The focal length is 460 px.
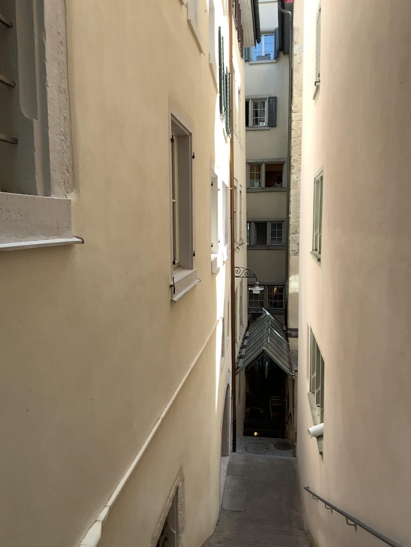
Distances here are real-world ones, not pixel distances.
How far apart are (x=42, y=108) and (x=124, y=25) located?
1.21 meters

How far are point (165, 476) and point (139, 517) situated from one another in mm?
773

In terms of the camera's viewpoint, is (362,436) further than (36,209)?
Yes

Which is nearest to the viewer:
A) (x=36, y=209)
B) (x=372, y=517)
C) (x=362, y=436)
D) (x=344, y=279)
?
(x=36, y=209)

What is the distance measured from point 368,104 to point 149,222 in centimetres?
188

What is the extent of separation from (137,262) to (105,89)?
1127mm

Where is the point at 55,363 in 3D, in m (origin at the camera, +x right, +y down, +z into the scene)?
(-0.65, 0.39, 1.97)

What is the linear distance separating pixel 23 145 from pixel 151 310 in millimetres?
1923

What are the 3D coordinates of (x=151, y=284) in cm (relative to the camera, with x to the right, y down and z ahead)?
(-42, 10, 355)

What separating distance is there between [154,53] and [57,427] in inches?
110

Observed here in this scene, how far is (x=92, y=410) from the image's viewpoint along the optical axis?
2.38m

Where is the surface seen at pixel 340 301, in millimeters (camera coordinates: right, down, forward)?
(1295, 285, 4410)

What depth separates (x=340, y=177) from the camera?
4426mm

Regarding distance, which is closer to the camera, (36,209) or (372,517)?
(36,209)

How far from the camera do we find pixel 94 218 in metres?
2.36

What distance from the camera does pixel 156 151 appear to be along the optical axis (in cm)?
365

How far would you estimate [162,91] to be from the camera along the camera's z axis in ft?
12.5

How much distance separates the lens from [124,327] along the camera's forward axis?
2.87 meters

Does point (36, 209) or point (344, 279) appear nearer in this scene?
point (36, 209)

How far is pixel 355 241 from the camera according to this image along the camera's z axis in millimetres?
3797

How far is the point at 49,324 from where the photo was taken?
6.23 feet

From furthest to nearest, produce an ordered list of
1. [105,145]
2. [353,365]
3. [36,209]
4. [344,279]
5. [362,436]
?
[344,279] → [353,365] → [362,436] → [105,145] → [36,209]

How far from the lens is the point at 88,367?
2309mm
